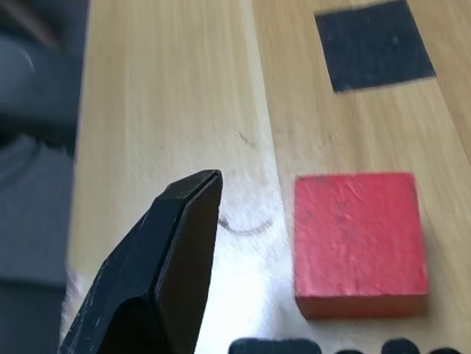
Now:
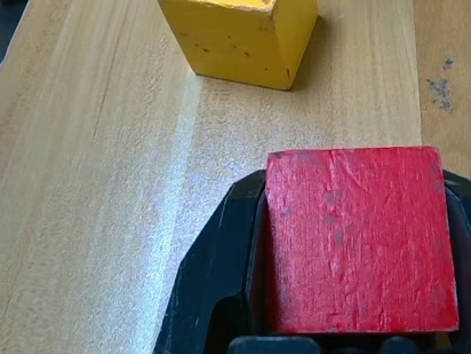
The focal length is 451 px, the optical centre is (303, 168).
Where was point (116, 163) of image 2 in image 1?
[205, 21]
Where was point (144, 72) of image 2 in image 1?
out of view
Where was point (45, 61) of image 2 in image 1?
out of view
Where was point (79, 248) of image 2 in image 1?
[201, 67]
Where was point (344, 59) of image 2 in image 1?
out of view
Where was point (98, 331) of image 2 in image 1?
[233, 101]
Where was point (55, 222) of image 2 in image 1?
[178, 59]
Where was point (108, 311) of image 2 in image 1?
[234, 91]
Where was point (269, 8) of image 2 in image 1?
out of view
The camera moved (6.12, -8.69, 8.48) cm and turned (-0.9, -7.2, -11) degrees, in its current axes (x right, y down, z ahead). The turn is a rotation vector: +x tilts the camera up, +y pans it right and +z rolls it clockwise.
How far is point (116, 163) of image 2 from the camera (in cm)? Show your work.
Same point in image 1: (205, 21)
Lens distortion: small
Corrected for the turn = (205, 21) rotated by (0.9, 7.2, 11) degrees = (292, 5)
Disparity in x = 292 − 116 = 176 px
Pixels from centre = 292 − 303 = -11 px
Depth = (focal length × move right − pixels from centre × move ahead) ÷ disparity = (451 × 6.12 − (-11) × 8.48) ÷ 176 = (2760.12 − (-93.28)) ÷ 176 = 2853.4 ÷ 176 = 16.2 cm
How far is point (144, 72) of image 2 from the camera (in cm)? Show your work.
Same point in image 1: out of view, so can't triangulate
Depth by eye ≈ 17.9 cm
